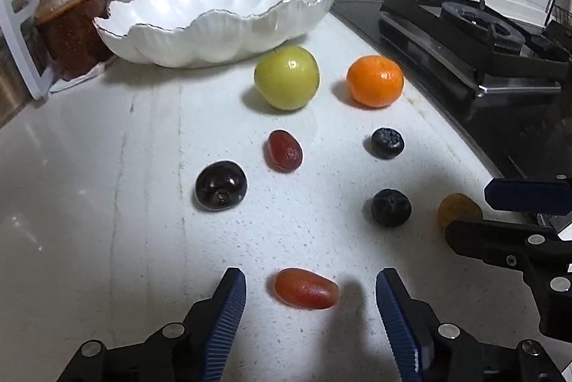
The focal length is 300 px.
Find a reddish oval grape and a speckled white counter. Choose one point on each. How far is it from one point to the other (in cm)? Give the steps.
Reddish oval grape: pixel (307, 288), depth ≈ 12.7 cm
Speckled white counter: pixel (73, 257), depth ≈ 13.9 cm
Difference across the image ≈ 14.7 cm
Depth difference = 13.9 - 12.7 = 1.2 cm
Straight-line distance = √(difference across the image² + depth difference²) = √(14.7² + 1.2²) = 14.7 cm
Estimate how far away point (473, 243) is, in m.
0.117
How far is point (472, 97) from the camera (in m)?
0.240
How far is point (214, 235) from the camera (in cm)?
15.5
